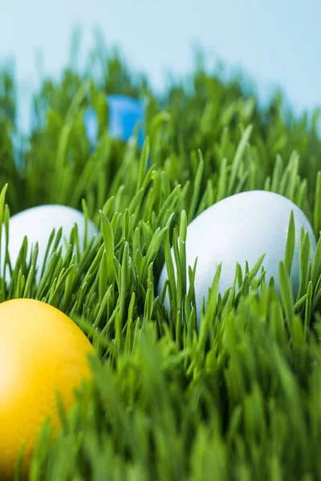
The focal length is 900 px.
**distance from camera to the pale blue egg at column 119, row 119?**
63.3 cm

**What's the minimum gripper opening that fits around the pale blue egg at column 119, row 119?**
4.3 cm

